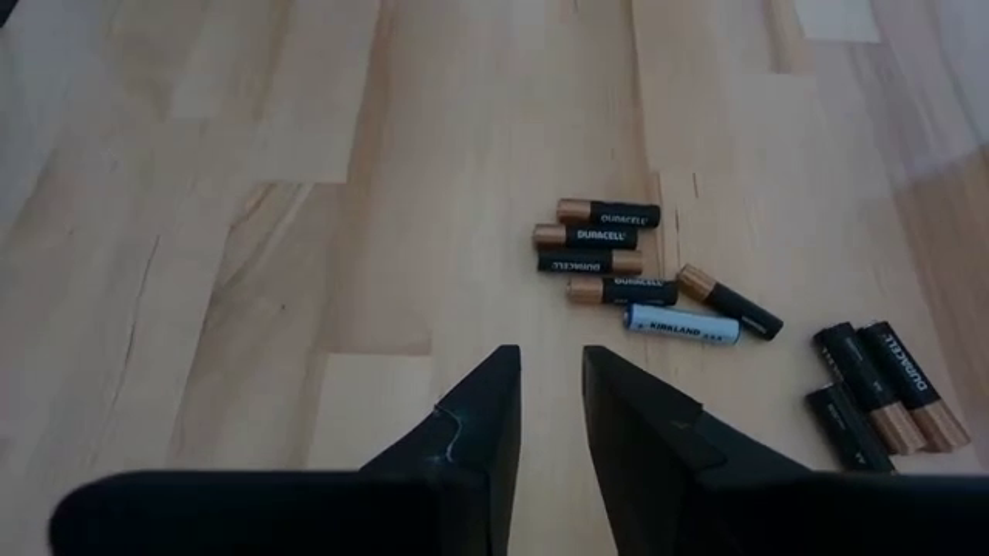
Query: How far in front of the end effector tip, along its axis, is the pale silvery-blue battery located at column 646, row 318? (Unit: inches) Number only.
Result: 3.2
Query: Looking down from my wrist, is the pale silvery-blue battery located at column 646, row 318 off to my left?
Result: no
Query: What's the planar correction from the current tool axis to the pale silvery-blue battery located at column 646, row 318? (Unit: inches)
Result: 1.8 right / 1.0 down
